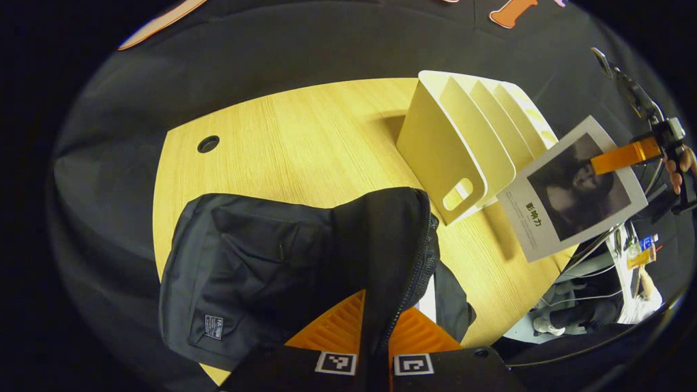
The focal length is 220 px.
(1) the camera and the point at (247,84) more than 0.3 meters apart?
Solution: Yes.
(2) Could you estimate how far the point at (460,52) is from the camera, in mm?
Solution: 517 millimeters.
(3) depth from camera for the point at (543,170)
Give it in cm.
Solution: 23.9 centimeters.
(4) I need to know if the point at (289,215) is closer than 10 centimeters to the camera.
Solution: No.
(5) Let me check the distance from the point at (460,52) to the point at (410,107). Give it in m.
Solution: 0.477 meters.
